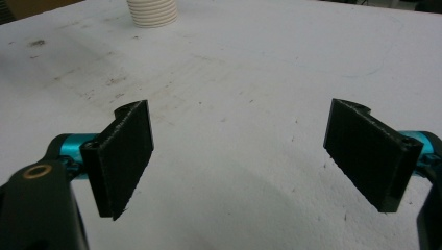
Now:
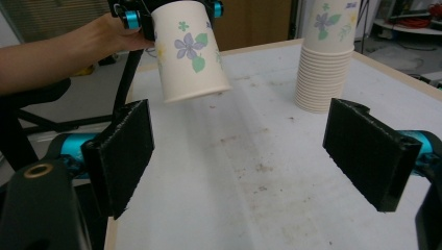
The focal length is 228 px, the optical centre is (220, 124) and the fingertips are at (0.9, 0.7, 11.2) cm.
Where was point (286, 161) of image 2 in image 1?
[139, 67]
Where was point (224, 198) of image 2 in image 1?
[75, 119]
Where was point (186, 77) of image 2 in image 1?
out of view
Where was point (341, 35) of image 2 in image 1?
out of view
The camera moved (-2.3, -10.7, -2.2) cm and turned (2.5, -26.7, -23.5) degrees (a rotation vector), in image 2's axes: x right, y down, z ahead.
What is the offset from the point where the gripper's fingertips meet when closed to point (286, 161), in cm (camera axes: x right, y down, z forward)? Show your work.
Match in image 1: (139, 67)
Lens distortion: small
Without the rotation = (139, 67) rotated by (-2.5, 26.7, 23.5) degrees = (272, 74)
Shift in y = 74 − 161 = -87 px
Pixels from centre = 74 − 124 = -50 px
Depth = (focal length × move down − pixels from centre × move ahead) ÷ shift = (228 × (-10.7) − (-50) × (-2.2)) ÷ (-87) = (-2439.6 − 110) ÷ (-87) = -2549.6 ÷ (-87) = 29.3 cm
Right of the camera = (x − centre x) × depth ÷ focal length = (286 − 220) × 29.3 ÷ 228 = 8.5 cm
Down from the camera = (y − centre y) × depth ÷ focal length = (161 − 124) × 29.3 ÷ 228 = 4.8 cm
From the fingertips = (right, down, depth) − fingertips = (8.5, 4.8, 29.3) − (0.9, 0.7, 11.2) = (7.6, 4.1, 18.1) cm
Between the fingers? no
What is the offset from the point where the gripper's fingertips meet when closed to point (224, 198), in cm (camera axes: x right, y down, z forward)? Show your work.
Match in image 1: (75, 119)
Lens distortion: small
Without the rotation = (75, 119) rotated by (-2.5, 26.7, 23.5) degrees = (204, 100)
Shift in y = 100 − 198 = -98 px
Pixels from centre = 100 − 124 = -24 px
Depth = (focal length × move down − pixels from centre × move ahead) ÷ shift = (228 × (-10.7) − (-24) × (-2.2)) ÷ (-98) = (-2439.6 − 52.8) ÷ (-98) = -2492.4 ÷ (-98) = 25.4 cm
Right of the camera = (x − centre x) × depth ÷ focal length = (224 − 220) × 25.4 ÷ 228 = 0.4 cm
Down from the camera = (y − centre y) × depth ÷ focal length = (198 − 124) × 25.4 ÷ 228 = 8.2 cm
From the fingertips = (right, down, depth) − fingertips = (0.4, 8.2, 25.4) − (0.9, 0.7, 11.2) = (-0.5, 7.5, 14.2) cm
Between the fingers? no
